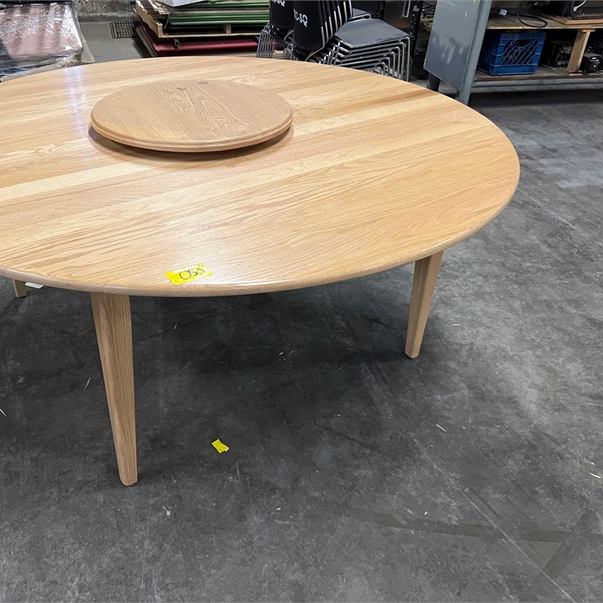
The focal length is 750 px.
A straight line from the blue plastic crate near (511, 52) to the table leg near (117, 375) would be 13.0 feet long.
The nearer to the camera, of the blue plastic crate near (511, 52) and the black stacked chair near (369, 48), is the black stacked chair.
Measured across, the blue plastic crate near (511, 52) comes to 0.9 feet.
